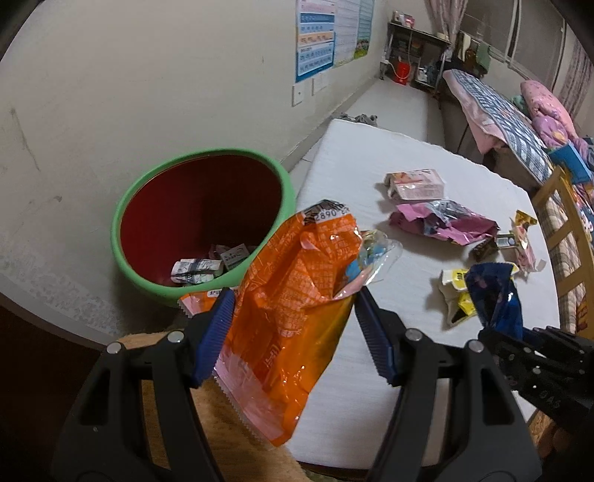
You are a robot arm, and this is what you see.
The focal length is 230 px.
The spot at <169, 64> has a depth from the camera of 29 centimeters.
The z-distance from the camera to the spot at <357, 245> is 11 centimeters.
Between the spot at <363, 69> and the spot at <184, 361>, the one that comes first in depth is the spot at <184, 361>.
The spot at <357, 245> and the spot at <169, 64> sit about 46 centimeters from each other.
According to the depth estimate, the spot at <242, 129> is 60 centimeters from the camera.
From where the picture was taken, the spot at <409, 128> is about 132 centimeters away.
